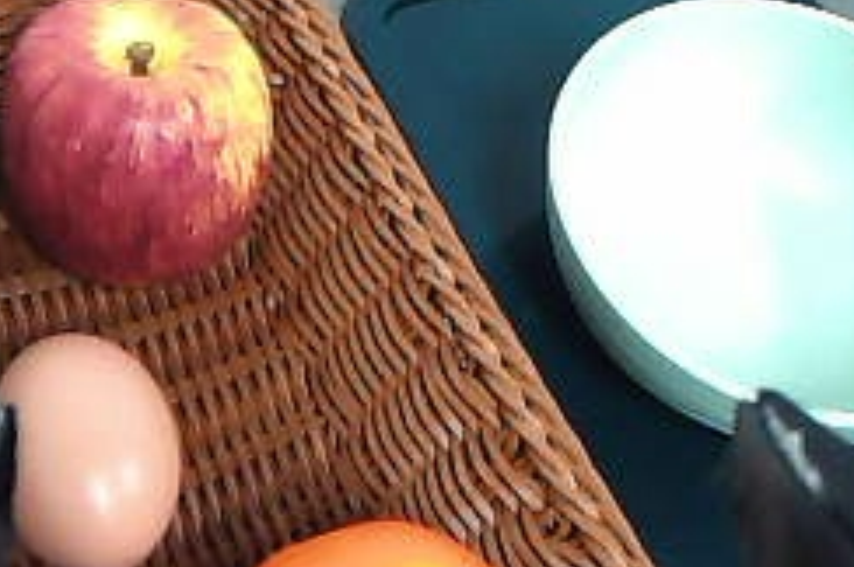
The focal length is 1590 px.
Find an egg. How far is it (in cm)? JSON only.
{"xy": [103, 453], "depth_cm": 36.4}
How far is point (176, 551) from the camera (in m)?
0.395
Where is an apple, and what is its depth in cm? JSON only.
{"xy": [131, 120], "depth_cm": 38.6}
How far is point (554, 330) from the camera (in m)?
0.461
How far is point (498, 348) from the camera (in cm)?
38.5
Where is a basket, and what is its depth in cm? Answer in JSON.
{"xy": [341, 365], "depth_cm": 42.1}
